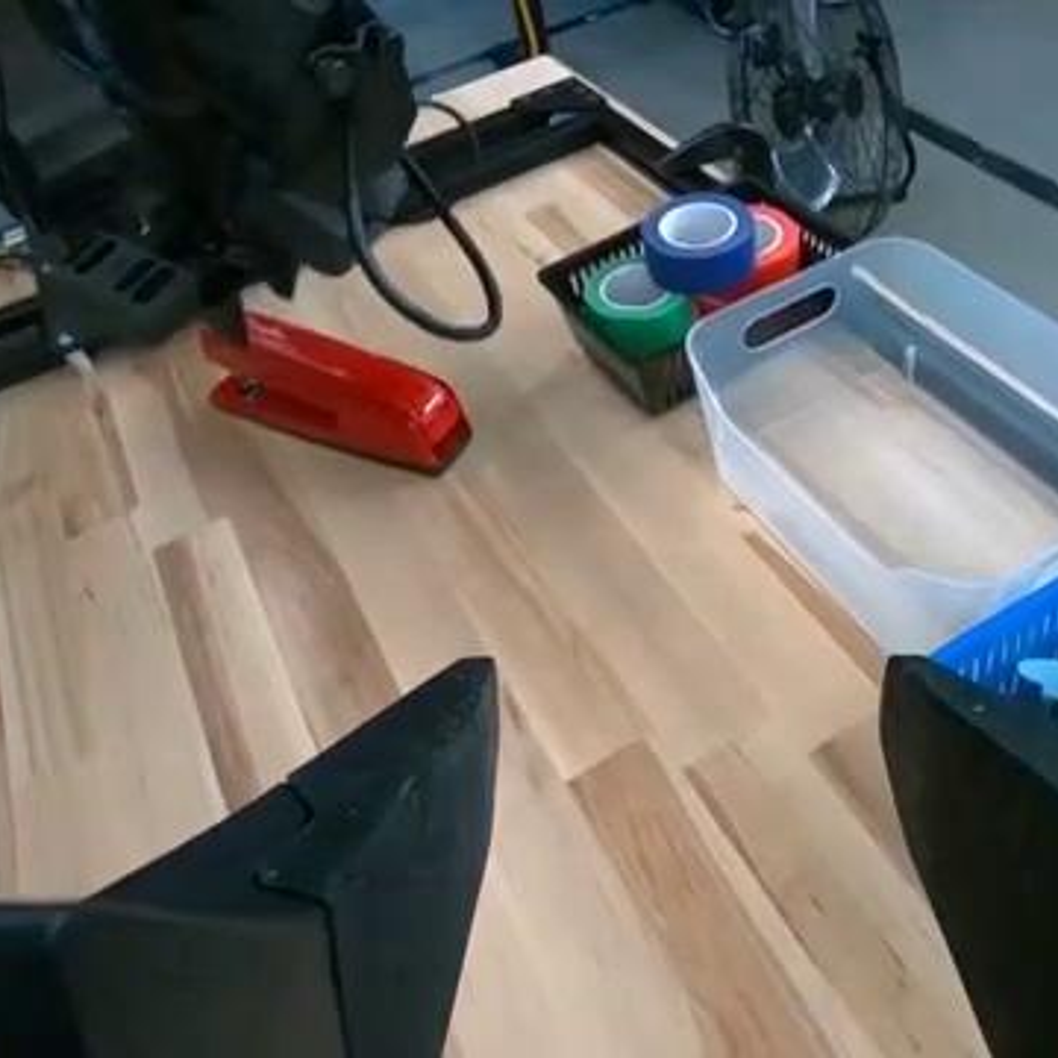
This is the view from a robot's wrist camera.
Name the side of the green roll at pixel <639, 312> where the stapler at pixel <312, 386> isn't, left or right.
Answer:
right
If the camera pans right, will the blue tape roll at pixel <697, 230> drift toward the middle of the frame?
Answer:
yes
When pixel columns are numbered from the right, which object has the smaller column index, the green roll at pixel <639, 312> or the stapler at pixel <312, 386>?
Answer:
the green roll
